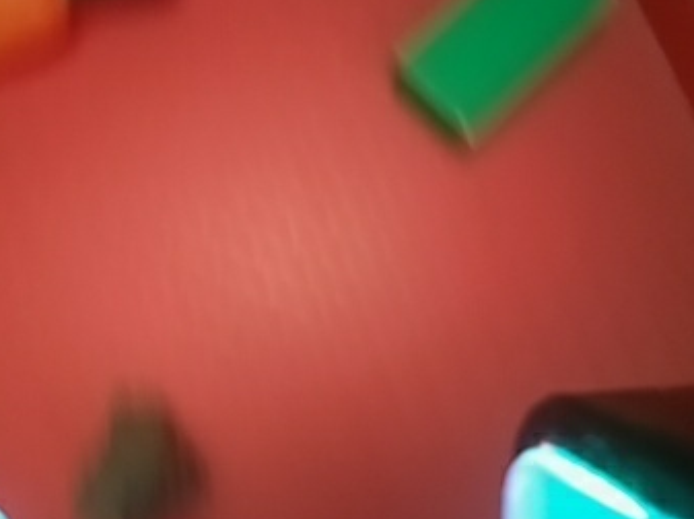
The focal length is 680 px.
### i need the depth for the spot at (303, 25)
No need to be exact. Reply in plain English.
Looks like 211 mm.

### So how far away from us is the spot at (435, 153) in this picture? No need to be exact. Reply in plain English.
Depth: 209 mm.

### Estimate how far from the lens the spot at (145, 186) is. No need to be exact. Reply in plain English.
Maybe 202 mm.

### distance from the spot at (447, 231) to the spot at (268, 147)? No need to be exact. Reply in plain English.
Around 59 mm.

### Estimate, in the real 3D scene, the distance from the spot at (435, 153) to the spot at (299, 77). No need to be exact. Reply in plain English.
Best guess: 48 mm.

